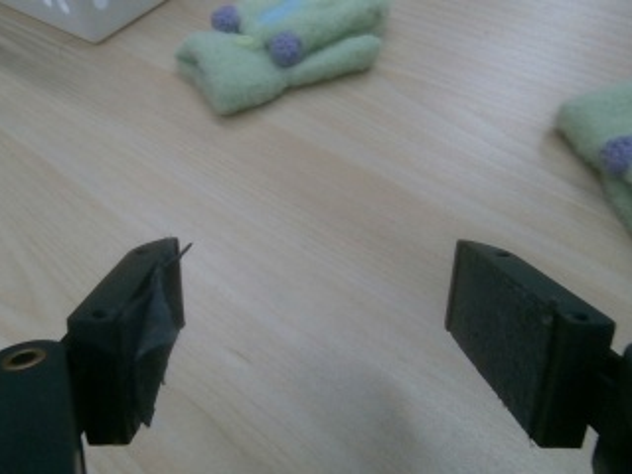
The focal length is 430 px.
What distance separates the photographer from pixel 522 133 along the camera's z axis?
7.97 inches

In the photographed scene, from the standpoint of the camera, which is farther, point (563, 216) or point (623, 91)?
point (623, 91)

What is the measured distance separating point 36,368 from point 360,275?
0.116 metres

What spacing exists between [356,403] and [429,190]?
9.2 cm

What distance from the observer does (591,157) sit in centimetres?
18.7

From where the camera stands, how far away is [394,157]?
0.633 ft

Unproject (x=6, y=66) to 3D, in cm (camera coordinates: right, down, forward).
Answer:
(-17.5, -9.7, 22.6)

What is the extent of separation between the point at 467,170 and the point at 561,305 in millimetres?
125

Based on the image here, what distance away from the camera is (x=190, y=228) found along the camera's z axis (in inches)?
6.66

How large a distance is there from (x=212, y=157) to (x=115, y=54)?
0.104 m

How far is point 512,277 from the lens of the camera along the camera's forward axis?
0.268ft

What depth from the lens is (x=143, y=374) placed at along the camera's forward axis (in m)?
0.073

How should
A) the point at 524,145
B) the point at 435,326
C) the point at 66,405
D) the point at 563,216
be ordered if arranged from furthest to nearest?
the point at 524,145 > the point at 563,216 > the point at 435,326 > the point at 66,405

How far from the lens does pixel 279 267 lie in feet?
0.527

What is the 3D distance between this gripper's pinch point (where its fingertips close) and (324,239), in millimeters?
55

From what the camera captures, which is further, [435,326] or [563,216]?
[563,216]

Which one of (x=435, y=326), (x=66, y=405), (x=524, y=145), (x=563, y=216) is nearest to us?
(x=66, y=405)

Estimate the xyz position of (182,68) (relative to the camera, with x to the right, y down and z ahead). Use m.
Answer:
(-0.072, -0.091, 0.224)

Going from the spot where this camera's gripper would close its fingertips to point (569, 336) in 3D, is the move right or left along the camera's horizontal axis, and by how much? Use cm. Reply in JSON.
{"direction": "right", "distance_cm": 4.1}

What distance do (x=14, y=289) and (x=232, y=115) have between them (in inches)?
4.73

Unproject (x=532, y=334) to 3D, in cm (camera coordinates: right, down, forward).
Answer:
(3.6, 1.6, 7.6)

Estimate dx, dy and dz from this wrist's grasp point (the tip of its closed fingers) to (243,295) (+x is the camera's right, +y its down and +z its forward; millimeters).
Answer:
(-24, 15, 41)

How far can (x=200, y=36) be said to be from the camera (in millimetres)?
216

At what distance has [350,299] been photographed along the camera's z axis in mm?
154

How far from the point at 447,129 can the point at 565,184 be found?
54mm

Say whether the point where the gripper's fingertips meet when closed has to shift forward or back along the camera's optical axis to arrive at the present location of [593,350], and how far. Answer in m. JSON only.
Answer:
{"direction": "back", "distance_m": 0.042}

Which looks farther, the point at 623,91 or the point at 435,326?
the point at 623,91
